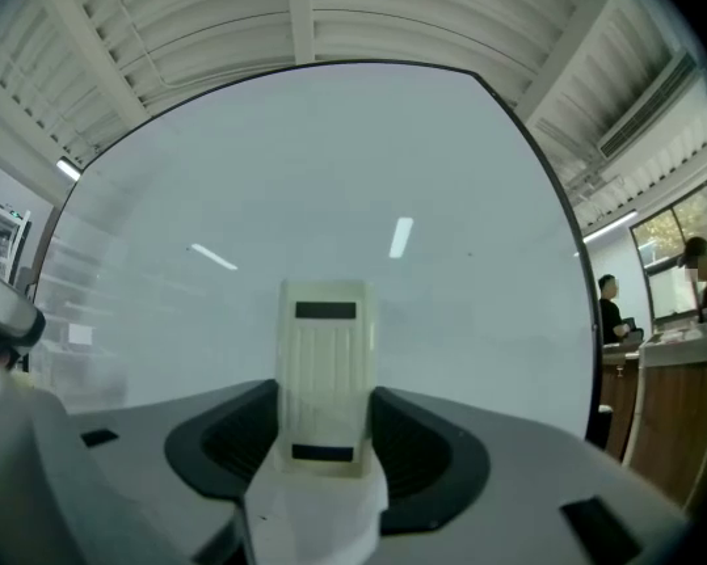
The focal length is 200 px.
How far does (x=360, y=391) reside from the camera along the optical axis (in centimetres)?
9.7

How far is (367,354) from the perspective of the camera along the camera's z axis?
102 millimetres

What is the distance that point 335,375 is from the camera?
9.8cm

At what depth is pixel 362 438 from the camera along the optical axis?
94 mm

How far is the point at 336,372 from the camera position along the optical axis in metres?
0.10

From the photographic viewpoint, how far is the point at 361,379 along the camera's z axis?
0.323 ft

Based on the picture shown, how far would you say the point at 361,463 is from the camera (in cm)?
9.0
